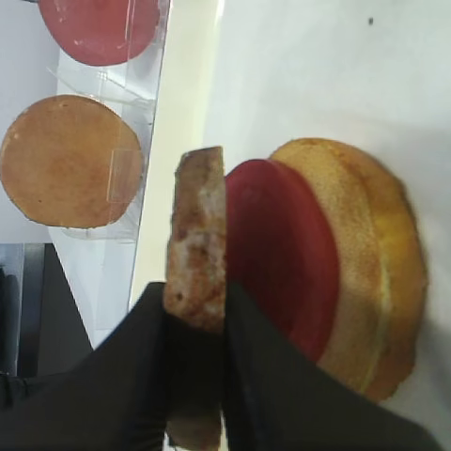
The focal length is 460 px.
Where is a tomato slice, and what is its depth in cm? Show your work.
Location: (92, 30)
Edges: (51, 32), (154, 32)
Apparent span = 154 - 51 = 103 px
True span ~ 6.8 cm
Distance = focal length * true span / apparent span = 460 * 6.8 / 103 = 30.4 cm
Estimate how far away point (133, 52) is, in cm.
30.7
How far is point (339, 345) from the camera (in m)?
0.14
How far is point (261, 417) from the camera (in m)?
0.06
